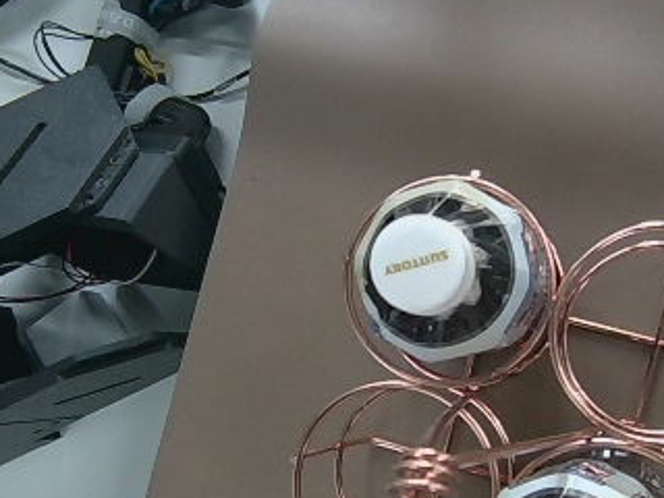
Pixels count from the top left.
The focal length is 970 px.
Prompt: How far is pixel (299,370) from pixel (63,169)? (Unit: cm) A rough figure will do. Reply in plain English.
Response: Close to 17 centimeters.

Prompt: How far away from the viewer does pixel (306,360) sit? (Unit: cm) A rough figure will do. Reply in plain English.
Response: 52 centimeters from the camera.

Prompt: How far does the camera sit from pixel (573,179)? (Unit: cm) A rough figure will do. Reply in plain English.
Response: Pixel (573,179) sits about 49 centimeters away.

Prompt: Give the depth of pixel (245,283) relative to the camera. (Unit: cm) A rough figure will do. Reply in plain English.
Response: Maybe 53 centimeters.

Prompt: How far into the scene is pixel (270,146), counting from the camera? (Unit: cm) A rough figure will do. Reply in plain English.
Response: Approximately 54 centimeters.

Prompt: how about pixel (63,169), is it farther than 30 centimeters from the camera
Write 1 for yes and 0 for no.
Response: 1

